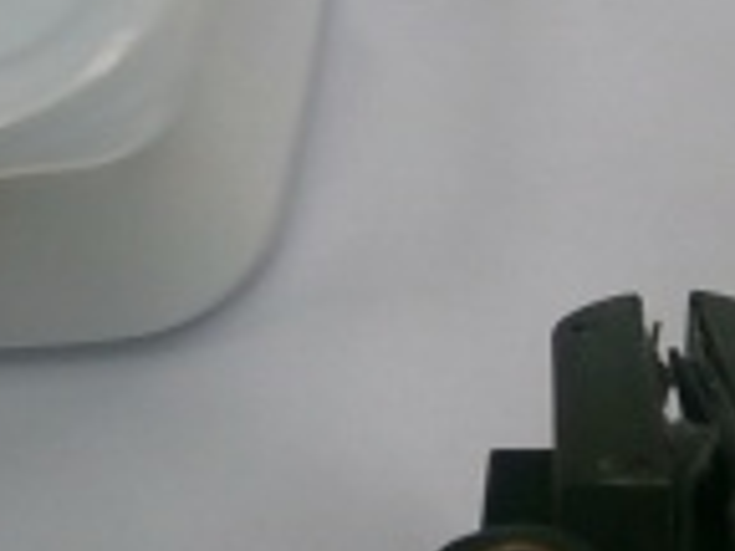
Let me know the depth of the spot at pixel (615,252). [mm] 198 millimeters.
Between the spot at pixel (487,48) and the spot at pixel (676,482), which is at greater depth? The spot at pixel (487,48).
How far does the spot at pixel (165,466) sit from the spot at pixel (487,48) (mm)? 107 millimeters.
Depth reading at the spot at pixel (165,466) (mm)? 198 millimeters.
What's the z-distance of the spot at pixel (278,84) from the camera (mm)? 221 millimeters.
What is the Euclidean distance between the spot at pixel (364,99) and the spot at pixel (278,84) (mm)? 22 millimeters.
